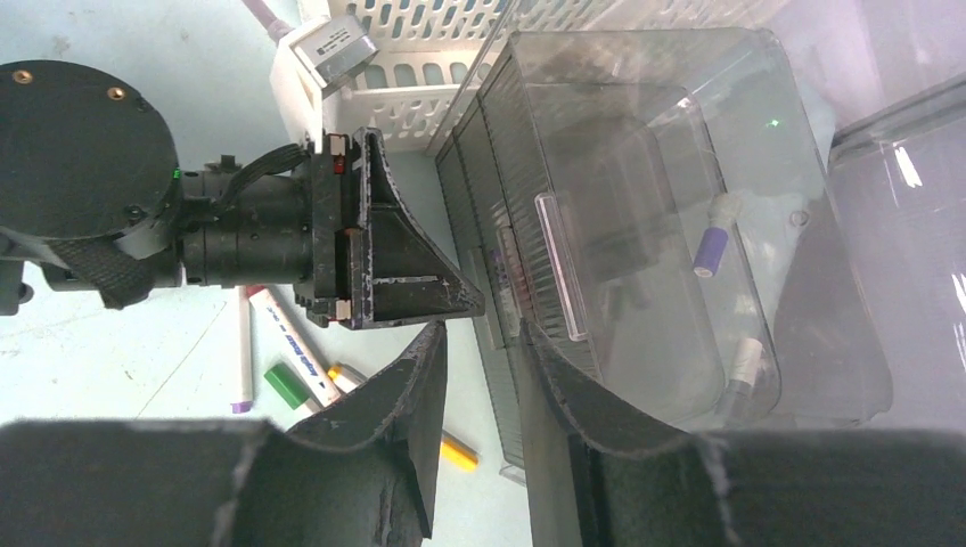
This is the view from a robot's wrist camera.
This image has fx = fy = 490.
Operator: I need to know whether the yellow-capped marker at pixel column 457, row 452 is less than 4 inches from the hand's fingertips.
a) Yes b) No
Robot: b) No
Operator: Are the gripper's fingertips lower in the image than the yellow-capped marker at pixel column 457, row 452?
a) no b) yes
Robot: a) no
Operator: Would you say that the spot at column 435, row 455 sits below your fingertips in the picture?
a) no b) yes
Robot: b) yes
